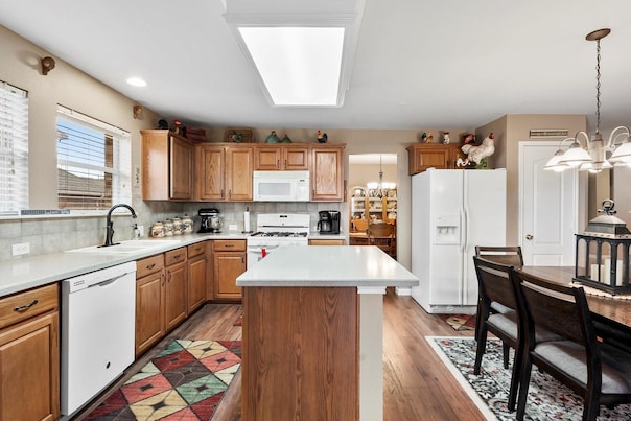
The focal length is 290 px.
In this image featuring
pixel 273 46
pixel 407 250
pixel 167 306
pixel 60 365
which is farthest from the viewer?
pixel 407 250

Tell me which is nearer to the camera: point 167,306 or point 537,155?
point 167,306

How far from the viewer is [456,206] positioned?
3507 mm

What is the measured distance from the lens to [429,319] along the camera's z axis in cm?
337

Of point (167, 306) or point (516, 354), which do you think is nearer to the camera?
point (516, 354)

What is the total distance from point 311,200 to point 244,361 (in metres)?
2.77

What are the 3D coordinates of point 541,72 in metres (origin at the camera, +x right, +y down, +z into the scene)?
(1.96, -1.20, 2.50)

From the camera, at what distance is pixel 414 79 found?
2673 millimetres

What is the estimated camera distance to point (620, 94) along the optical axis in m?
2.99

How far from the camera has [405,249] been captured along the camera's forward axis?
175 inches

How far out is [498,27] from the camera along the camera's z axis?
74.2 inches

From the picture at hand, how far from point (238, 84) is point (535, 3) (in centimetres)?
230

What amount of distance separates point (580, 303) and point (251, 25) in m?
1.91

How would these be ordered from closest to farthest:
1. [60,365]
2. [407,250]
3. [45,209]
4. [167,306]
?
[60,365], [45,209], [167,306], [407,250]

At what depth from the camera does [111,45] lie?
2160 millimetres

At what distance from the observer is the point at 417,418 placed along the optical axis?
1776 mm

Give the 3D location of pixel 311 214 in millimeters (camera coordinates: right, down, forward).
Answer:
(-50, 61, 4415)

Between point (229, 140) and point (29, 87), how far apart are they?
2319 millimetres

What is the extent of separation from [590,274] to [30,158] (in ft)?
13.2

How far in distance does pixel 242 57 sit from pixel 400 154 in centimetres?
284

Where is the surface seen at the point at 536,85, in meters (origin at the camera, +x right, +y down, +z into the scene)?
(2.11, -1.20, 2.76)

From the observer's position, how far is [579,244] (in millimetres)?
2049

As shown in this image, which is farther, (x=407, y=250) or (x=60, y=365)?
(x=407, y=250)
